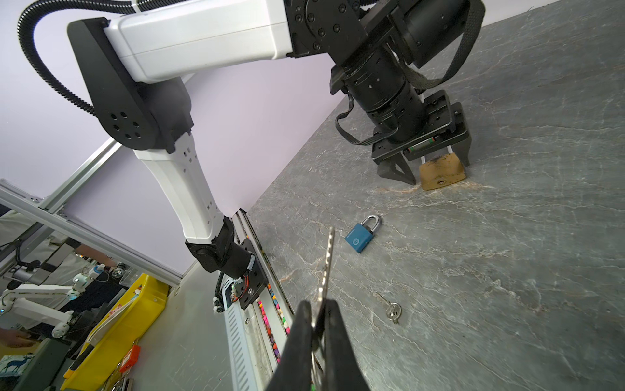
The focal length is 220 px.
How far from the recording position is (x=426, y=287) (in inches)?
10.01

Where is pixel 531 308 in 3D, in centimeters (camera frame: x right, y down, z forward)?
(18.9, 9.9, 19.2)

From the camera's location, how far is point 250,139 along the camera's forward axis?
0.750 metres

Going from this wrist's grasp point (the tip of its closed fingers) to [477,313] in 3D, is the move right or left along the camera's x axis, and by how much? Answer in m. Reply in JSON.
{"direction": "right", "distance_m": 0.158}

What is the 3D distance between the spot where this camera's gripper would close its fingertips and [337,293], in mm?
253

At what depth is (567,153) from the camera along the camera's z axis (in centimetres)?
24.5

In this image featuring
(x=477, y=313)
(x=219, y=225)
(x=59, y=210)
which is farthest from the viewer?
(x=59, y=210)

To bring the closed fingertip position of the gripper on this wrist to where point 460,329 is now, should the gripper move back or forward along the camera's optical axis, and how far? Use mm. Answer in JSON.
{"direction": "forward", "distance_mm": 119}

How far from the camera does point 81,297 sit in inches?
37.35

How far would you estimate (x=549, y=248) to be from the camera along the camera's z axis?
0.207 meters

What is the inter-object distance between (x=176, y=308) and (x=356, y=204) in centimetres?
60.0

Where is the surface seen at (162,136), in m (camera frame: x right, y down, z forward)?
(-0.187, -0.059, 0.267)

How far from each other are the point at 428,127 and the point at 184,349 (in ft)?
2.049

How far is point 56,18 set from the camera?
510mm

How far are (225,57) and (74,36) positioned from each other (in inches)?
5.09

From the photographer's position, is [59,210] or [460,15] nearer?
[460,15]

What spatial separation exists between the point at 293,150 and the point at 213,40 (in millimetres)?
617

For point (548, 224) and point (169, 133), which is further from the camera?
point (169, 133)

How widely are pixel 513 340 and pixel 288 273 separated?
1.062 ft

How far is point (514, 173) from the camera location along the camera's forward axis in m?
0.269

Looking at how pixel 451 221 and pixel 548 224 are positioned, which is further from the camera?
pixel 451 221

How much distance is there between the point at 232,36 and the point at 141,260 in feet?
2.419

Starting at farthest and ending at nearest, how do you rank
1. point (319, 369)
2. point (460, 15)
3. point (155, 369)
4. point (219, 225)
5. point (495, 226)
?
point (155, 369) → point (219, 225) → point (495, 226) → point (460, 15) → point (319, 369)

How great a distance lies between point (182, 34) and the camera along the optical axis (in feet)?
0.662

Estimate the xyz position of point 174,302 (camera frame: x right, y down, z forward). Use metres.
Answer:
(-0.423, 0.322, 0.657)

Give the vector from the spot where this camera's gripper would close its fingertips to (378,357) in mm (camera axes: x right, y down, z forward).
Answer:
(70, 125, 149)

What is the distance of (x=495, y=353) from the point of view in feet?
0.621
